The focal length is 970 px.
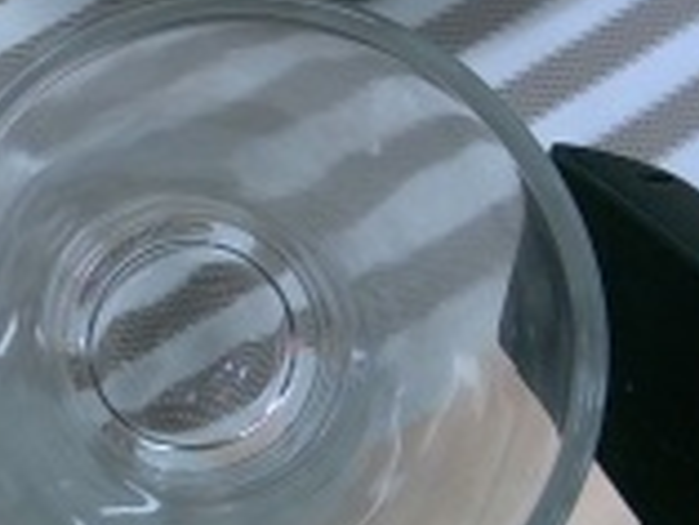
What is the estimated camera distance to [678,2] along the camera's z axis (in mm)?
248

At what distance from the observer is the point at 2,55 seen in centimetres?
21.8

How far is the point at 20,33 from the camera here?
21.9 cm

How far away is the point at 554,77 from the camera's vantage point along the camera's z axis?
241 millimetres

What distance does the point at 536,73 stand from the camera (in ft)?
0.788

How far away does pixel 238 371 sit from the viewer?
7.09 inches

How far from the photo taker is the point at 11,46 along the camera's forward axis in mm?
219

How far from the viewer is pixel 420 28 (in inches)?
9.33
